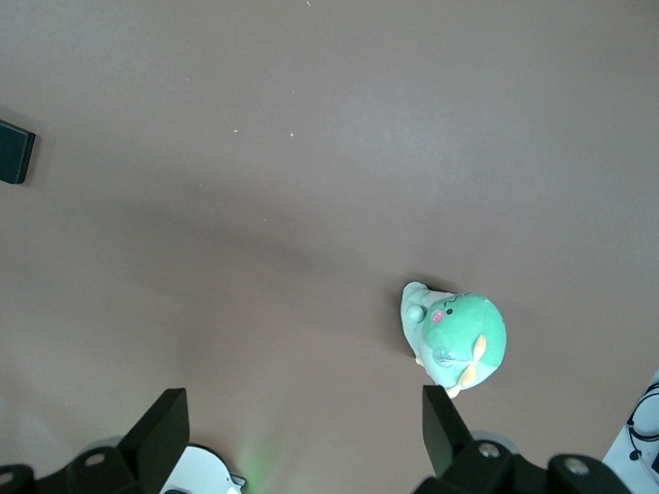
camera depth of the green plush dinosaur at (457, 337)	47.0 cm
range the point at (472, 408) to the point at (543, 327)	18.2 cm
